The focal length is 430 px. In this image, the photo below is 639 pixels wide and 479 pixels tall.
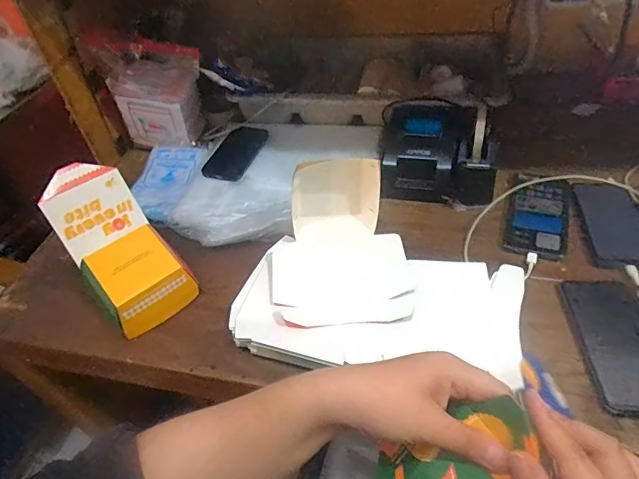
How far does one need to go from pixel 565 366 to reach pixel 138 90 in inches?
27.76

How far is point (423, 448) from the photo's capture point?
31.1 centimetres

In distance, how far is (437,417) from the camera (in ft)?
0.927

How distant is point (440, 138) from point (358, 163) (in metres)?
0.168

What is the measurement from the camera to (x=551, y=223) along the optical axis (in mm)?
606

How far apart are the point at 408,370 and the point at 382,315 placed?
0.700ft

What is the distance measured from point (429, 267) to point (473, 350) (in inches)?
4.73

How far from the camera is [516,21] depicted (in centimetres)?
80.5

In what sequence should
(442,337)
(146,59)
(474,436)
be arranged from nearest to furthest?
(474,436) → (442,337) → (146,59)

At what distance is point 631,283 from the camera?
523 mm

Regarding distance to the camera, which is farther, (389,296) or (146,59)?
(146,59)

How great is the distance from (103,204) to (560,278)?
595 mm

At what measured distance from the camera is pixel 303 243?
0.582m

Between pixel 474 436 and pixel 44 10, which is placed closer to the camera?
pixel 474 436

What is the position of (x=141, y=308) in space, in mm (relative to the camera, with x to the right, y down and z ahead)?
(-217, 84, 514)

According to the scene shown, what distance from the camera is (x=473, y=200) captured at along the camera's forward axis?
2.131 feet

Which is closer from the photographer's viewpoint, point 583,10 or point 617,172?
point 617,172

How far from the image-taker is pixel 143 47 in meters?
0.643

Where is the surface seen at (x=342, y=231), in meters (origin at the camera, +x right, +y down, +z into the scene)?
(0.032, -0.012, 0.593)

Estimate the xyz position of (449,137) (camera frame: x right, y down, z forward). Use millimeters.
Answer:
(200, -158, 671)

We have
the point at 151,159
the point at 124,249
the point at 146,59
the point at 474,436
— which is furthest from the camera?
the point at 151,159

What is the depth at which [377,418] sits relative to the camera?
0.290 metres

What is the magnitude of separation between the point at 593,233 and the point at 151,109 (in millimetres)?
701
